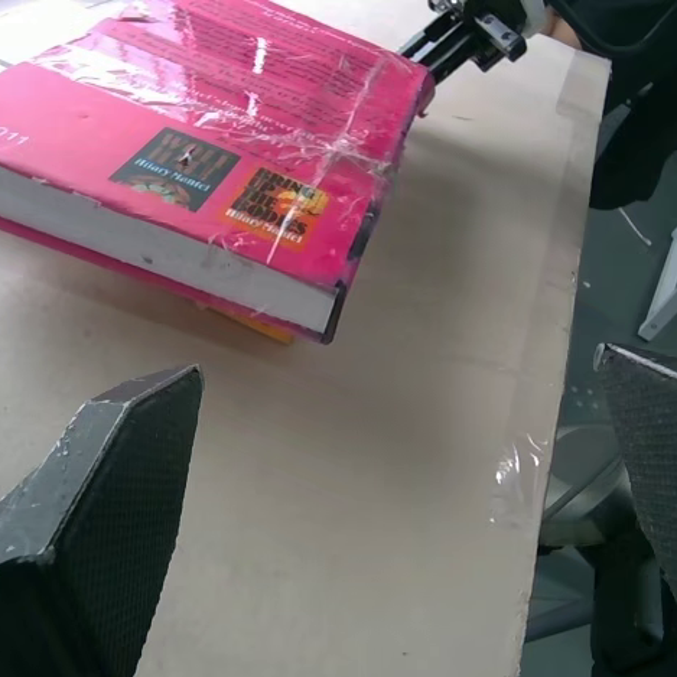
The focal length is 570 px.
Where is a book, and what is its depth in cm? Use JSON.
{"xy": [205, 143], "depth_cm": 23.0}
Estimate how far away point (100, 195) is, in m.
0.196
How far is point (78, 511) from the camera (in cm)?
6.0
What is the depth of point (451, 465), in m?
0.221
